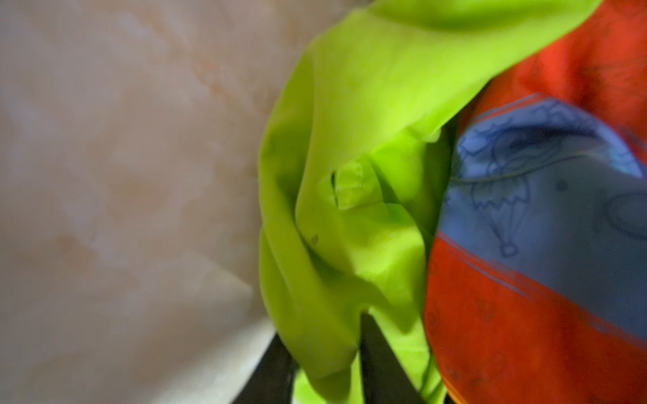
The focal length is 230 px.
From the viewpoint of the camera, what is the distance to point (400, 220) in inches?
4.01

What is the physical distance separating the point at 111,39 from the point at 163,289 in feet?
0.225

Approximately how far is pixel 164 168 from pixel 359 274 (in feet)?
0.244

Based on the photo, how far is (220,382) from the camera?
0.290 ft

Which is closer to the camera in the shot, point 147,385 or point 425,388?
point 147,385

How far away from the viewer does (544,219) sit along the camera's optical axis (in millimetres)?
82

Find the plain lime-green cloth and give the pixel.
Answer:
(350, 157)

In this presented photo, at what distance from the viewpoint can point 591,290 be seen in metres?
0.072

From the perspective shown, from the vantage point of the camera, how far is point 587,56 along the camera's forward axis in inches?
3.31

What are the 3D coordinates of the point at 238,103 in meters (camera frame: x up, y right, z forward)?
(0.033, -0.032, 0.083)

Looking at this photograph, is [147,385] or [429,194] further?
[429,194]

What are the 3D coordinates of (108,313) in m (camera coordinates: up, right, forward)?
(-0.031, -0.063, 0.065)

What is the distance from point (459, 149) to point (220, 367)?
0.447ft

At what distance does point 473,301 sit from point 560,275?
1.15 inches

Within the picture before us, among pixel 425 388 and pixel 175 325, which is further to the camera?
pixel 425 388

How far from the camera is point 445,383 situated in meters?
0.093

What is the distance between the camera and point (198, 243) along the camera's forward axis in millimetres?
79

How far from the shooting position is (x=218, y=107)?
0.079 metres
